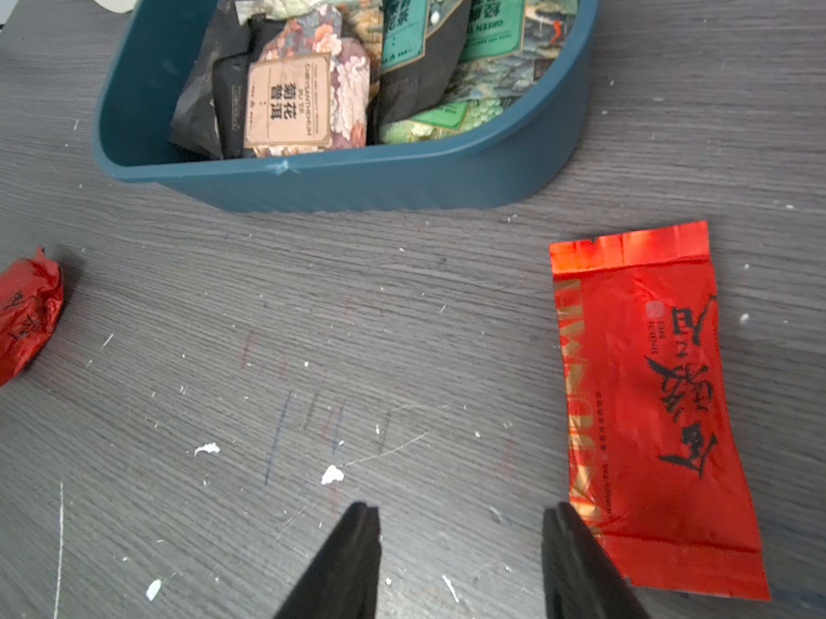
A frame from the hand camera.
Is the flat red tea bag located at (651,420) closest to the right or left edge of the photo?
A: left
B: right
B
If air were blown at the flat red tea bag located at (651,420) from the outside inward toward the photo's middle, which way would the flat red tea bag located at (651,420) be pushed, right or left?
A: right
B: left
B
